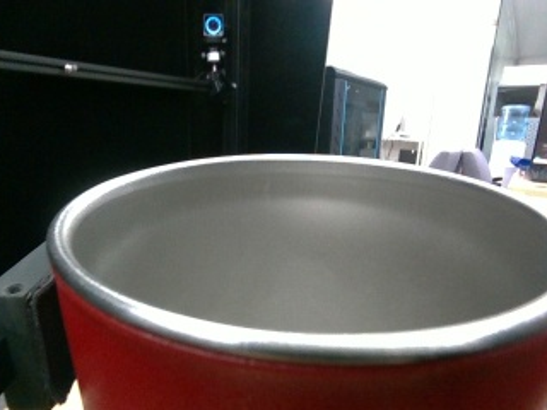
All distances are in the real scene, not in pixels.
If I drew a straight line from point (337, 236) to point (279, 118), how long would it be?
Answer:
roughly 131.3 cm
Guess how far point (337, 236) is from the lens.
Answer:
16.3 cm, roughly.
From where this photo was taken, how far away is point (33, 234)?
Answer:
Roughly 99.9 cm from the viewpoint.
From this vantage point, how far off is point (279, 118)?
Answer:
Depth: 143.0 cm.
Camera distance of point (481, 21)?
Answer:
I'd say 387.0 cm.
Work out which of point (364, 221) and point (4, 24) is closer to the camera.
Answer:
Point (364, 221) sits closer.
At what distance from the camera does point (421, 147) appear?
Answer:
About 439.5 cm.
